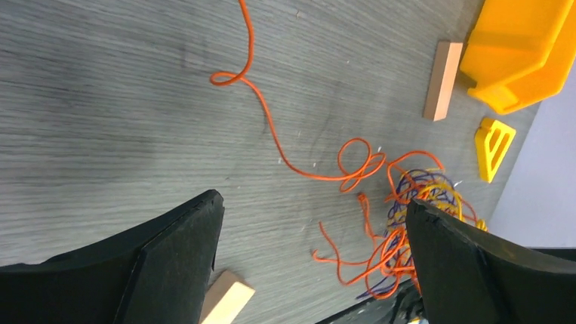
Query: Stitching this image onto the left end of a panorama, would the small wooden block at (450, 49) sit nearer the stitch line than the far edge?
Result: yes
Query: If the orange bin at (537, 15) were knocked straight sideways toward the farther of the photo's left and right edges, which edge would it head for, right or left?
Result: left
